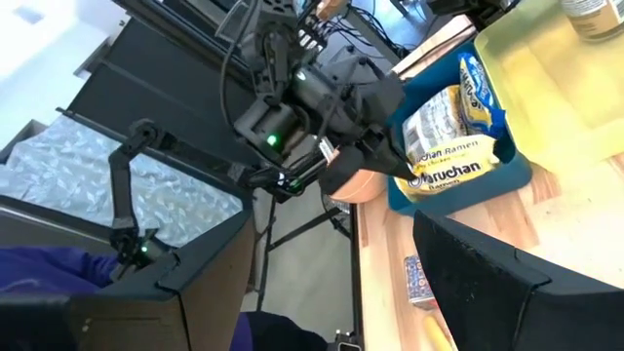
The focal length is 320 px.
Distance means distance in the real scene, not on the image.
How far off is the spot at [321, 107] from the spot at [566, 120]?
about 31.0cm
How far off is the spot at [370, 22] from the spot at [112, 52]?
about 238.4cm
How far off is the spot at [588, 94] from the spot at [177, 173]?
about 278.3cm
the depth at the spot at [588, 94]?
about 38.9cm
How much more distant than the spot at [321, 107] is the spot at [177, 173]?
about 236.1cm
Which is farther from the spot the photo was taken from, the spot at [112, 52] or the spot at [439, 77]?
the spot at [112, 52]
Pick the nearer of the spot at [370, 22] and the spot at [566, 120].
the spot at [566, 120]
